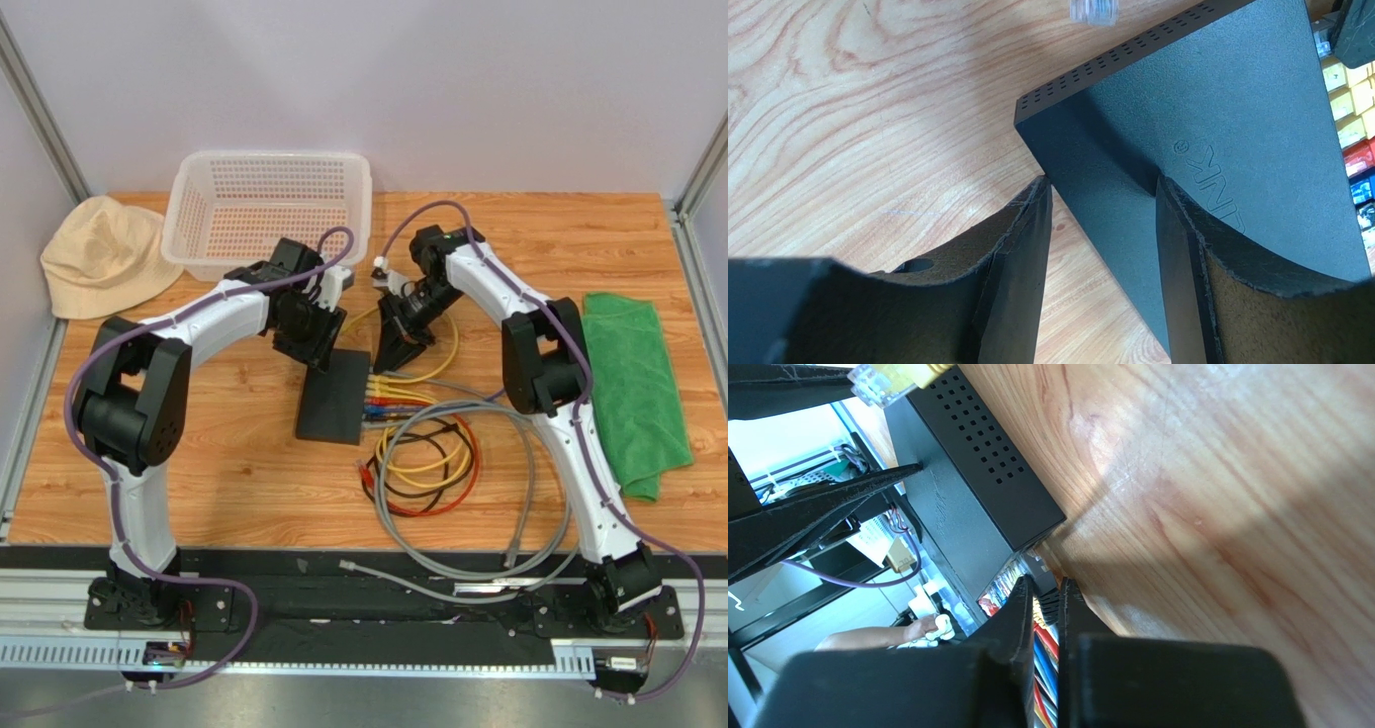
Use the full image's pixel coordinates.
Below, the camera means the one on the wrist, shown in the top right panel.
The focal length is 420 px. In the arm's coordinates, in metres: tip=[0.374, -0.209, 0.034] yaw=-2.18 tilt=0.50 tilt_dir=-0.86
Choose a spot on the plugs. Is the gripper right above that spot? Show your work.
Plugs: at (1367, 106)
Going straight down, the gripper lands at: (1104, 188)
Gap right in the picture ≈ 0.104 m
Gap up in the picture ≈ 0.025 m
Picture right, in the arm's axes = (cos(yaw), sin(yaw)) = (cos(-2.18), sin(-2.18)) = (-0.572, -0.820)
Picture up, in the arm's axes = (-sin(yaw), cos(yaw)) = (0.820, -0.572)
Move = gap right × picture right + gap up × picture up = 0.104 × (-0.572, -0.820) + 0.025 × (0.820, -0.572) = (-0.039, -0.100) m
Target = tip + move = (0.374, -0.209) + (-0.039, -0.100) = (0.335, -0.309) m
Distance to move = √((-0.039)² + (-0.100)²) = 0.107 m
Lined up (within 0.02 m)? 0.107 ≥ 0.02, so no
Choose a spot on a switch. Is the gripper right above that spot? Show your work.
Switch: at (1212, 141)
Going straight down, the gripper lands at: (1104, 188)
Gap right in the picture ≈ 0.037 m
Gap up in the picture ≈ 0.017 m
Picture right, in the arm's axes = (cos(yaw), sin(yaw)) = (cos(-2.18), sin(-2.18)) = (-0.572, -0.820)
Picture up, in the arm's axes = (-sin(yaw), cos(yaw)) = (0.820, -0.572)
Move = gap right × picture right + gap up × picture up = 0.037 × (-0.572, -0.820) + 0.017 × (0.820, -0.572) = (-0.007, -0.040) m
Target = tip + move = (0.374, -0.209) + (-0.007, -0.040) = (0.367, -0.249) m
Distance to move = √((-0.007)² + (-0.040)²) = 0.041 m
Lined up (within 0.02 m)? 0.041 ≥ 0.02, so no
